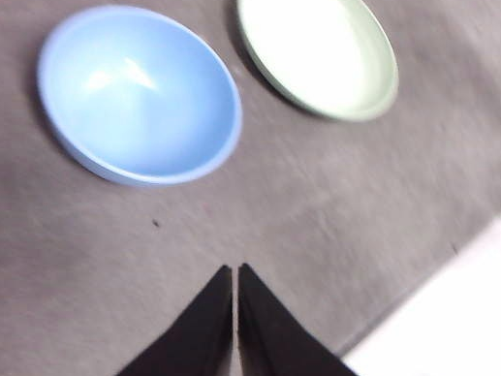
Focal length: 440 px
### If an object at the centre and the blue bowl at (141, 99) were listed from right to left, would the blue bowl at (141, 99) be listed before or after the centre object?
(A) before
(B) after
B

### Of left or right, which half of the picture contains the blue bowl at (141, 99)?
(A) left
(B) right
A

